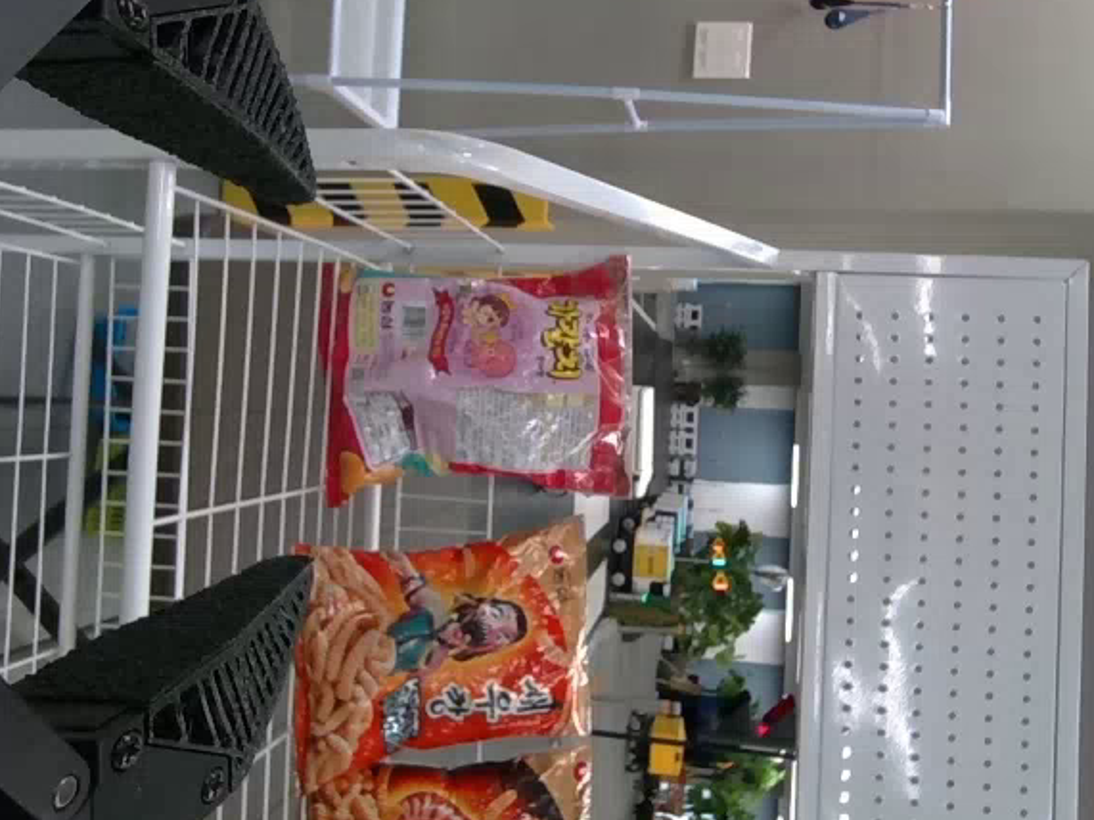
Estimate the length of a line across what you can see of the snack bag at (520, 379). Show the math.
True span ≈ 20.7 cm
Endpoints: (331, 387), (628, 375)
Apparent span = √((628 − 331)² + (387 − 375)²) = 297 px
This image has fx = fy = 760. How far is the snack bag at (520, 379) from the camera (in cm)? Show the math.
Distance from the camera = focal length × true span / apparent span = 760 × 20.7 / 297 = 53.0 cm
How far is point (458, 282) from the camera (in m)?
0.534
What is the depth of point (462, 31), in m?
1.686
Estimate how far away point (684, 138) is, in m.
1.594
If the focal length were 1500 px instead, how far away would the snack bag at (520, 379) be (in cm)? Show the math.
Distance from the camera = focal length × true span / apparent span = 1500 × 20.7 / 297 = 104.5 cm
